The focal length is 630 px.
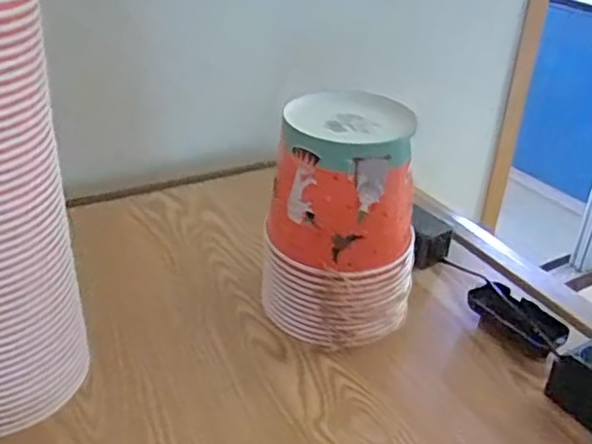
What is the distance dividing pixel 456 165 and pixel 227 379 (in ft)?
5.80

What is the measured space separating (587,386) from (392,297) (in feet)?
0.65

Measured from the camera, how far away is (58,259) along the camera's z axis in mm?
558

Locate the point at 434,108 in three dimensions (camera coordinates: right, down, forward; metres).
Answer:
(0.450, -0.368, 2.054)

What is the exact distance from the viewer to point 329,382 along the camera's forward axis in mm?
616

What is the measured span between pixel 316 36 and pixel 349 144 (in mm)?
1458

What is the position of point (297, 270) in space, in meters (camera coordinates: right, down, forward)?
(0.001, 0.049, 0.637)

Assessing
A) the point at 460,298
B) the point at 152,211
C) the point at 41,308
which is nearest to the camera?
the point at 41,308

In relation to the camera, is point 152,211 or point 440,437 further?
point 152,211

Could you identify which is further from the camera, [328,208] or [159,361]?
[159,361]

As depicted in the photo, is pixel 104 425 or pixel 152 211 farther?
pixel 152 211

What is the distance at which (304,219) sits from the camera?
60.3 centimetres

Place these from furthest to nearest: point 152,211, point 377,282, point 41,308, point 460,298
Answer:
point 152,211 → point 460,298 → point 377,282 → point 41,308

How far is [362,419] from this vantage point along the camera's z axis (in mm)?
582

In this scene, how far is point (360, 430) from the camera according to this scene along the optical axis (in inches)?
22.47

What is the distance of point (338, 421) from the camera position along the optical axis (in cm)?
57.6

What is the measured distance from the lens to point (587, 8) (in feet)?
7.28

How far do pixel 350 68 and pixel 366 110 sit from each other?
1303mm

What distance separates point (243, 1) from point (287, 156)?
1289 millimetres

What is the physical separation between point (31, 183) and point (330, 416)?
331 millimetres

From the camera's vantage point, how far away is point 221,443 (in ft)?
1.81

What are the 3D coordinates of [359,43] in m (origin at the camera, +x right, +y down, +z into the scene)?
(0.183, -0.513, 1.824)

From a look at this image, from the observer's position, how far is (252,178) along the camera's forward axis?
92.2cm
